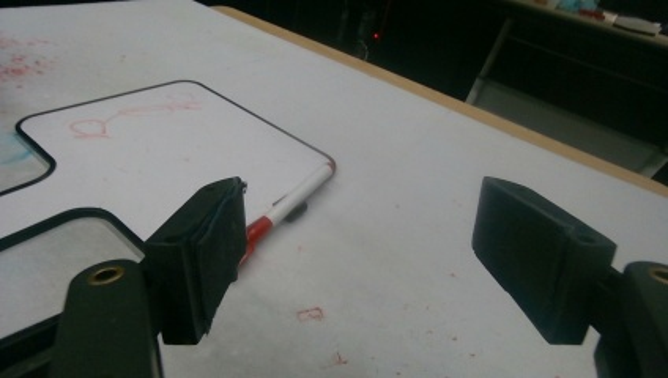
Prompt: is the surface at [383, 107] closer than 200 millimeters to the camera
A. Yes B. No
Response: B

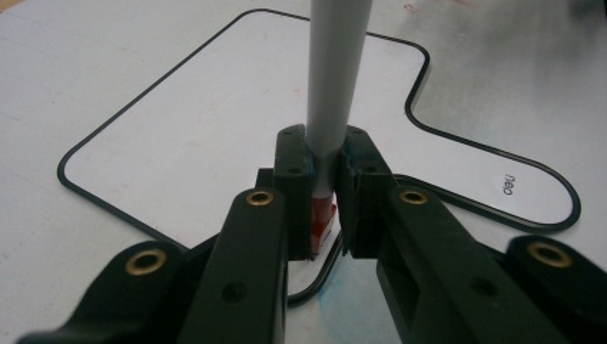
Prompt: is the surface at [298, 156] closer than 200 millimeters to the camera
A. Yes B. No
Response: A

